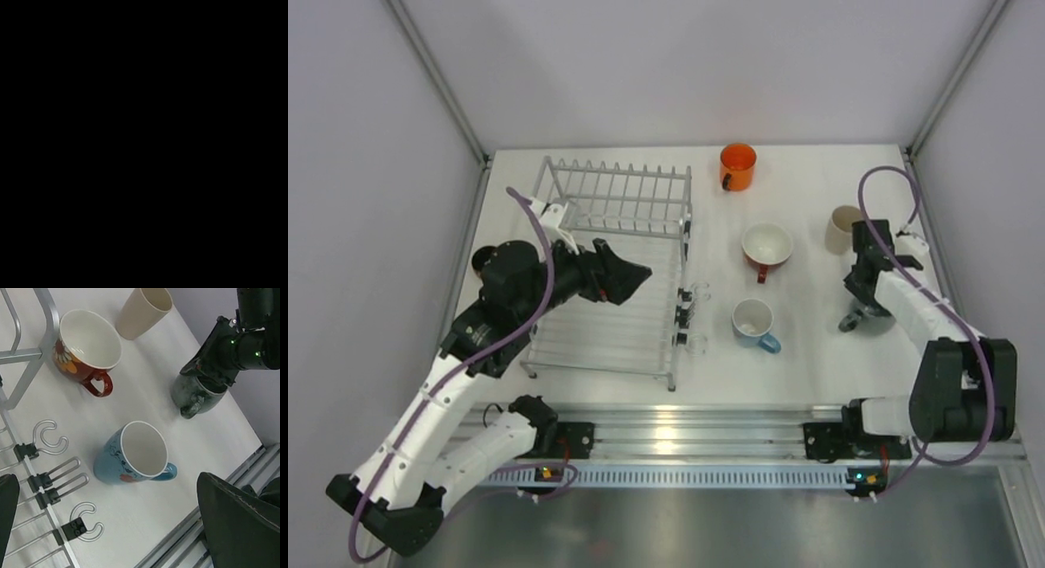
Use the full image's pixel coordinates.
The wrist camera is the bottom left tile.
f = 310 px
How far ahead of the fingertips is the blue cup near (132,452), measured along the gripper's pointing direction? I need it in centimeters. about 21.6 centimeters
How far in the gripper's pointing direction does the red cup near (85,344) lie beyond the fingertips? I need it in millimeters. about 401 millimeters
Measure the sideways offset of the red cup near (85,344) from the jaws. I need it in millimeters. 38 millimeters left
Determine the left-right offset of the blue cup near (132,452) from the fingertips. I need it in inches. 1.6 inches right
